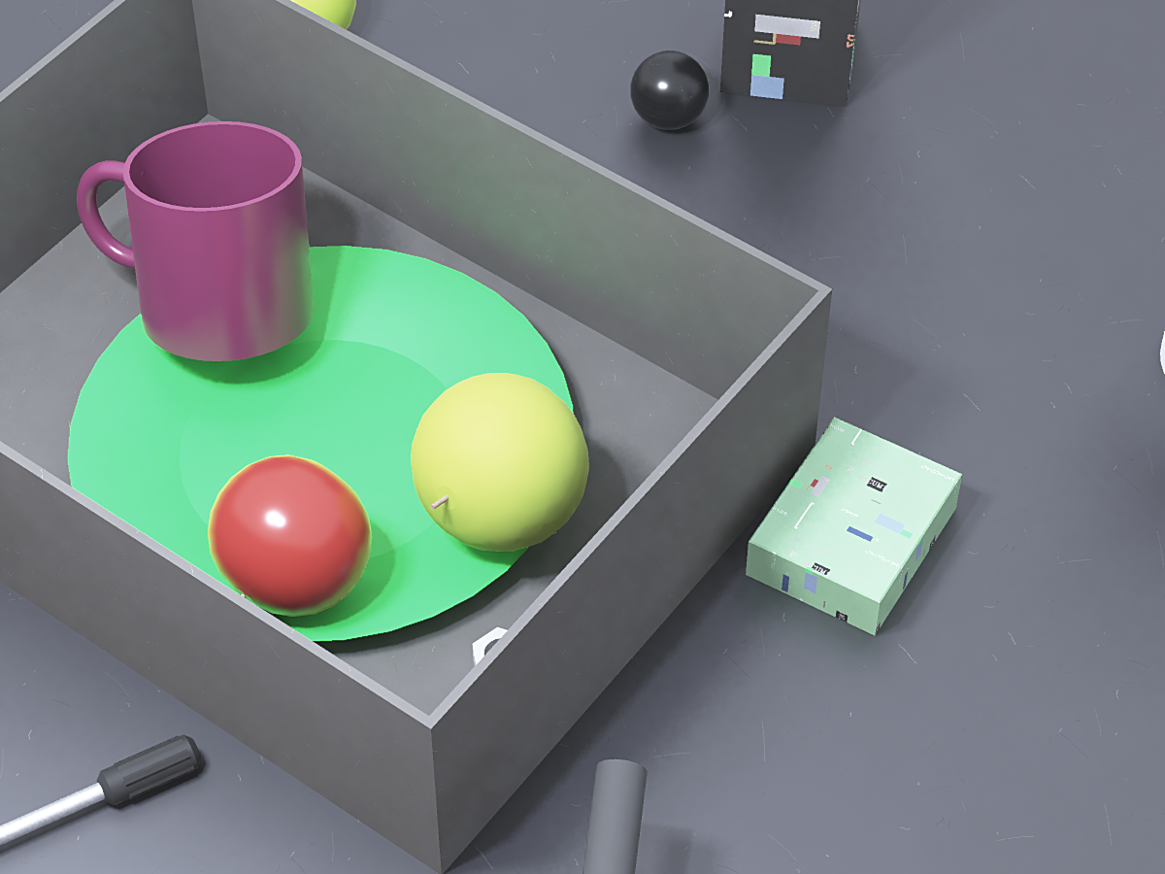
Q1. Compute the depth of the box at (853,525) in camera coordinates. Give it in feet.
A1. 4.3 ft

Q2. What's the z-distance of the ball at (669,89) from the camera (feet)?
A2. 4.9 ft

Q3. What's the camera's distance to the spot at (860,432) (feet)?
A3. 4.5 ft

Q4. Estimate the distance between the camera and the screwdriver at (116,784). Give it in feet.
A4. 4.1 ft

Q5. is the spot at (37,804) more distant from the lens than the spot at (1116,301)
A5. nope

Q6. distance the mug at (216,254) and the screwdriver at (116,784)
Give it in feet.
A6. 0.8 ft

